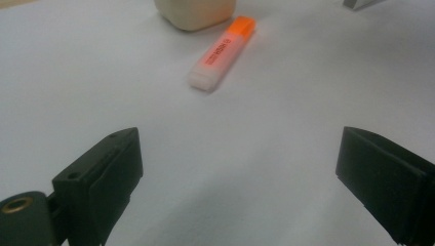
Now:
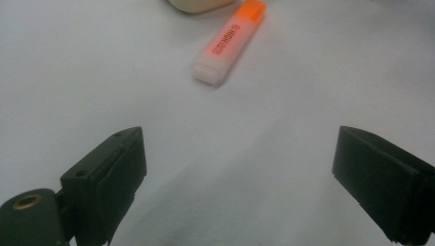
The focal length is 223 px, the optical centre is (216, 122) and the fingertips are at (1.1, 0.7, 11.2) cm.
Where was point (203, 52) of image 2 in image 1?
[198, 63]
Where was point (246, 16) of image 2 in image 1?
[237, 32]
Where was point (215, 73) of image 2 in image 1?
[208, 80]
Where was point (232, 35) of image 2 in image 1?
[223, 48]
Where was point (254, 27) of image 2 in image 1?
[245, 40]
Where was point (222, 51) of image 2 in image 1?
[214, 62]
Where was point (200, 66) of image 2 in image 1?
[195, 74]
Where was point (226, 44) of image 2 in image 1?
[217, 56]
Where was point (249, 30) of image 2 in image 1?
[239, 43]
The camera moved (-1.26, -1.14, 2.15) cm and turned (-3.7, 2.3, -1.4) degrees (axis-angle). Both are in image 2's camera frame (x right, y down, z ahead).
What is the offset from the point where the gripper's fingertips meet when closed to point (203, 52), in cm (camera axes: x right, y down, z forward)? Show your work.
In image 1: (198, 63)
Lens distortion: small
With the camera's turn undone = (198, 63) rotated by (3.7, -2.3, 1.4) degrees = (190, 46)
Disparity in x = 190 - 203 = -13 px
Pixels from centre = 190 - 216 = -26 px
Depth = (focal length * move right - pixels from centre * move ahead) / disparity = (223 * (-1.26) - (-26) * 2.15) / (-13) = (-280.98 - (-55.9)) / (-13) = -225.08 / (-13) = 17.3 cm
Right of the camera = (x - centre x) * depth / focal length = (203 - 216) * 17.3 / 223 = -1.0 cm
Down from the camera = (y - centre y) * depth / focal length = (52 - 122) * 17.3 / 223 = -5.4 cm
From the fingertips = (right, down, depth) - fingertips = (-1.0, -5.4, 17.3) - (1.1, 0.7, 11.2) = (-2.1, -6.1, 6.1) cm
Between the fingers? no
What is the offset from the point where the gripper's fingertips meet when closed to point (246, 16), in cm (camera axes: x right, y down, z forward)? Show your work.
In image 1: (237, 32)
Lens distortion: small
With the camera's turn undone = (237, 32) rotated by (3.7, -2.3, 1.4) degrees = (231, 16)
Disparity in x = 231 - 246 = -15 px
Pixels from centre = 231 - 216 = 15 px
Depth = (focal length * move right - pixels from centre * move ahead) / disparity = (223 * (-1.26) - 15 * 2.15) / (-15) = (-280.98 - 32.25) / (-15) = -313.23 / (-15) = 20.9 cm
Right of the camera = (x - centre x) * depth / focal length = (246 - 216) * 20.9 / 223 = 2.8 cm
Down from the camera = (y - centre y) * depth / focal length = (16 - 122) * 20.9 / 223 = -9.9 cm
From the fingertips = (right, down, depth) - fingertips = (2.8, -9.9, 20.9) - (1.1, 0.7, 11.2) = (1.7, -10.6, 9.7) cm
Between the fingers? no
